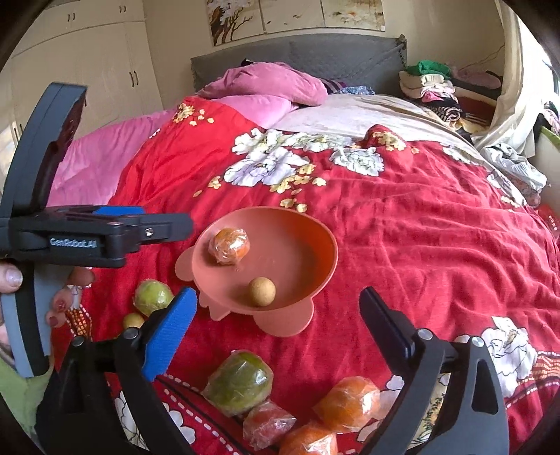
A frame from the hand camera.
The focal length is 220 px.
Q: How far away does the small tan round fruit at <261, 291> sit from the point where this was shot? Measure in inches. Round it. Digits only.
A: 7
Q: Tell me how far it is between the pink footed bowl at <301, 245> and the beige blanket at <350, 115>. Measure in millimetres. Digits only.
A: 749
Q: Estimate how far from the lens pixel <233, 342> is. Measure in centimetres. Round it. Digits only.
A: 16
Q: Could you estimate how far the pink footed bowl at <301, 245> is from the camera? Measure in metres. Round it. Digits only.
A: 0.23
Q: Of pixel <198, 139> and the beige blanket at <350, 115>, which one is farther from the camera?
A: beige blanket at <350, 115>
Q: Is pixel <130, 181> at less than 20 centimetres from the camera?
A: Nope
